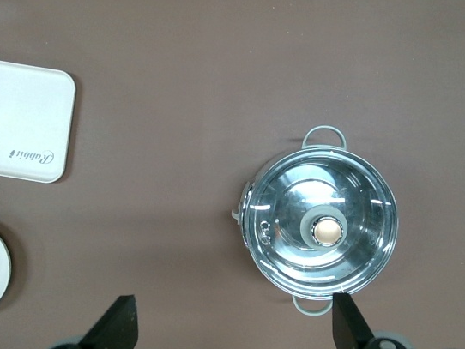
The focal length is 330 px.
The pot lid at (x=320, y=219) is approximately 9 in in width.
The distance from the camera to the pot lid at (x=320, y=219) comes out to 18 in.
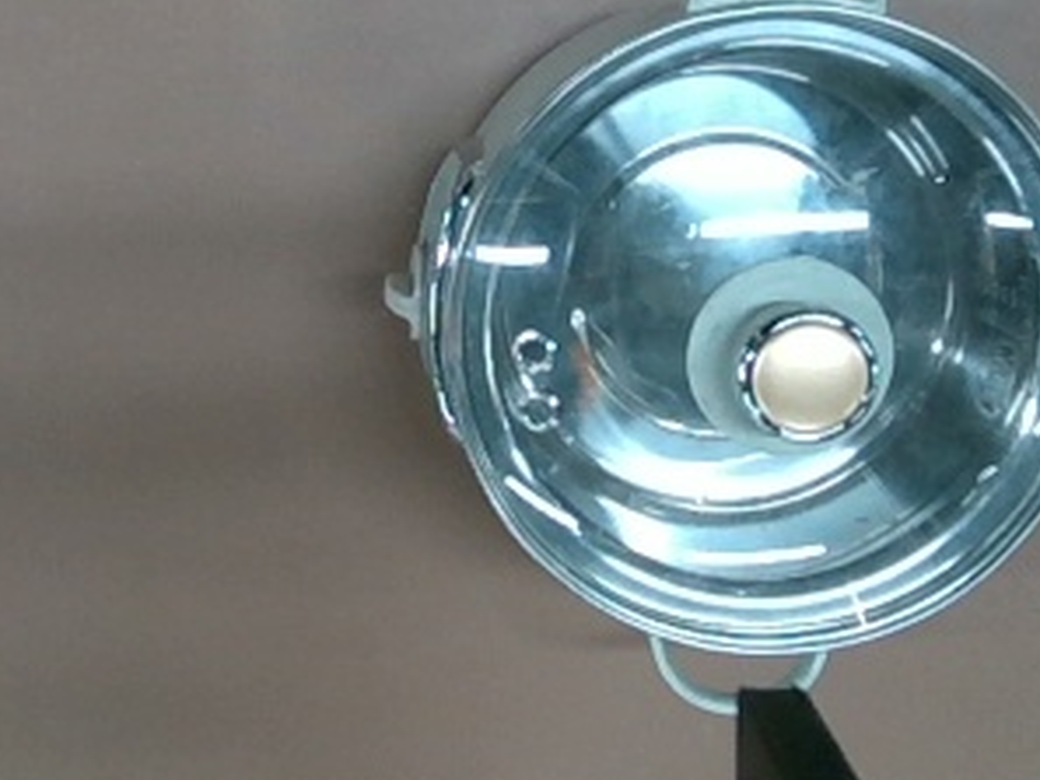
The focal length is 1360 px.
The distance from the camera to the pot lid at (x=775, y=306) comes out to 17 in.
